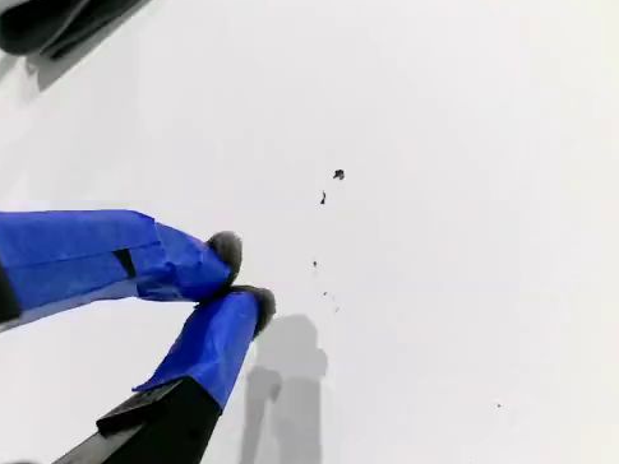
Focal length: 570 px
[request] Is pixel (17,115) nearer than 20 centimeters to the camera or not?
[reply] No.
[request] Is pixel (370,74) nearer than 27 centimeters to the camera or not?
[reply] Yes.
[request] Is pixel (373,203) nearer than 30 centimeters to the camera or not?
[reply] Yes.
[request] Is pixel (469,441) nearer than 7 centimeters to the camera or not?
[reply] No.
[request] Is pixel (291,209) nearer than 40 centimeters to the camera or not?
[reply] Yes.
[request] Is pixel (465,149) nearer than 8 centimeters to the camera or not?
[reply] No.
[request] Where along the depth axis is pixel (540,395), counting from the camera? (in centimetres) Just the number.
[reply] 12.5
